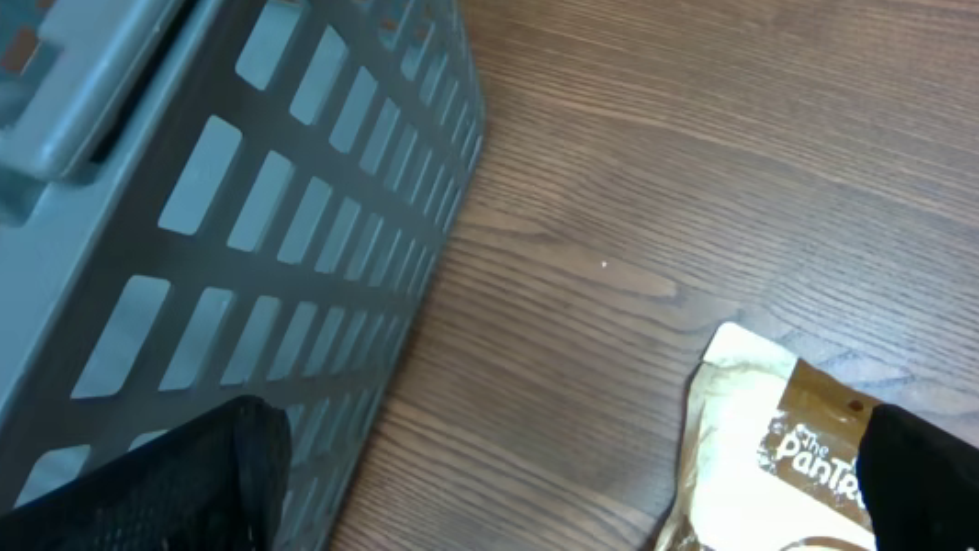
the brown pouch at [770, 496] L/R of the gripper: right
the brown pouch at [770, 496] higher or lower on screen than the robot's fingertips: lower
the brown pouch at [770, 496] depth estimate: 0.285 meters
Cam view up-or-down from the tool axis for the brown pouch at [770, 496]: down
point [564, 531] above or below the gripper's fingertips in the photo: below
